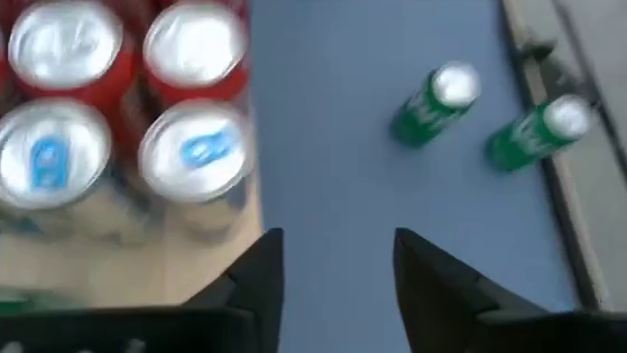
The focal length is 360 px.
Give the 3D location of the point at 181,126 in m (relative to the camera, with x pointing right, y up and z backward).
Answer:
(-0.067, 0.026, -0.183)

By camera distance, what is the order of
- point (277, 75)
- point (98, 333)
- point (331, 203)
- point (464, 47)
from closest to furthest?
point (98, 333)
point (331, 203)
point (277, 75)
point (464, 47)

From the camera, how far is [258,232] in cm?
30.4

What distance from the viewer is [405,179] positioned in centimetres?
50.7

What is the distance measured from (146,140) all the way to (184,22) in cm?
8.2

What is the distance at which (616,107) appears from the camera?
184.9 cm

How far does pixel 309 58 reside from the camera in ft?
1.794

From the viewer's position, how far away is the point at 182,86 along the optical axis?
0.677ft

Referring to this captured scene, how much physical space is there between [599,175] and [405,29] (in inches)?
62.33

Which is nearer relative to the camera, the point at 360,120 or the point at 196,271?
the point at 196,271

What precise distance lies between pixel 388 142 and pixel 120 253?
0.373 m

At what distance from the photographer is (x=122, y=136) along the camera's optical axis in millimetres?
233

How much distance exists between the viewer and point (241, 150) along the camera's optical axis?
0.610ft

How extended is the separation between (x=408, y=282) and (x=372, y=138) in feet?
1.459

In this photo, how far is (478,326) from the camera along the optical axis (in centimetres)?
6.0

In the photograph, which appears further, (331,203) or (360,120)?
(360,120)

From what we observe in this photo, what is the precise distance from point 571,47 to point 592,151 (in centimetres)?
61.1

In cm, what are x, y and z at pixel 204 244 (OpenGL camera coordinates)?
(-8.8, -5.5, -29.0)

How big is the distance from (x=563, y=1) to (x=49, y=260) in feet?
8.590

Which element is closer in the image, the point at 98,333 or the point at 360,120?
the point at 98,333

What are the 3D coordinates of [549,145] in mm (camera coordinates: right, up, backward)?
(295, 39, -457)

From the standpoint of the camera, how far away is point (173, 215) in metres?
0.294

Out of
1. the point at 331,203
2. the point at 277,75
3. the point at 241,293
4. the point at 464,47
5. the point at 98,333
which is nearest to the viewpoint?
the point at 98,333
